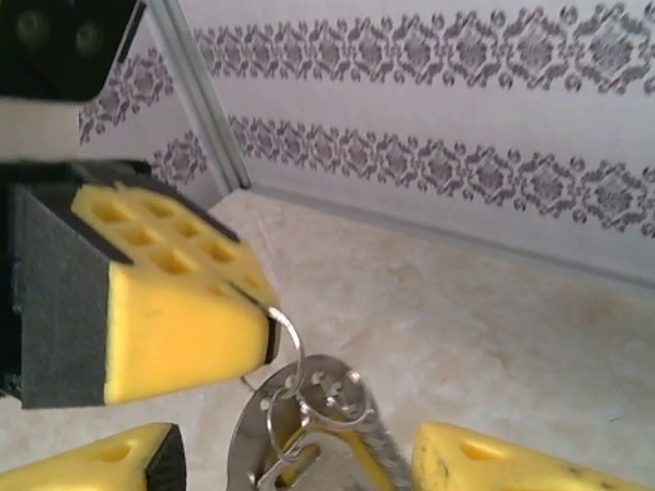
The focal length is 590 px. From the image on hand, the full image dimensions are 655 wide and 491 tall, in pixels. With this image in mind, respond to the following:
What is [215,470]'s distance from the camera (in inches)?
19.23

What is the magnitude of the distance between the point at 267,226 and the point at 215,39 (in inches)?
10.36

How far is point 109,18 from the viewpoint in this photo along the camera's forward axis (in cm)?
16.0

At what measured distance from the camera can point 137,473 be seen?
7.3 cm

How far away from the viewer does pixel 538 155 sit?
547 millimetres

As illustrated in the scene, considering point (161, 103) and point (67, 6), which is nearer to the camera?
point (67, 6)

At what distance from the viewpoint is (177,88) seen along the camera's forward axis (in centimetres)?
84.0

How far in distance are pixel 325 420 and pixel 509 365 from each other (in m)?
0.39

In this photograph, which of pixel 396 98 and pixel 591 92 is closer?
pixel 591 92

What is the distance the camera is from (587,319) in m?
0.51

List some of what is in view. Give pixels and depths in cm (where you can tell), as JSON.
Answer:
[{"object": "thin wire ring", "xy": [283, 328]}, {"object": "beaded chain", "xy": [392, 459]}, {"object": "silver key", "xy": [331, 490], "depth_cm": 13.9}]

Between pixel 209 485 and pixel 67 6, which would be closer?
pixel 67 6

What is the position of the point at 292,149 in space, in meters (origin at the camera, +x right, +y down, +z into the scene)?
(-0.049, -0.133, 0.806)

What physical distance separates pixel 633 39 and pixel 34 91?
1.398 feet

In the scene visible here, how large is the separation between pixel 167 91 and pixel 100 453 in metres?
0.82

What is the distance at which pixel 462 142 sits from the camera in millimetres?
598

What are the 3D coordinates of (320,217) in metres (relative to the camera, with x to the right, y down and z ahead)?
(-0.010, -0.036, 0.763)

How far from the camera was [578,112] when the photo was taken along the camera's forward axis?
496 millimetres
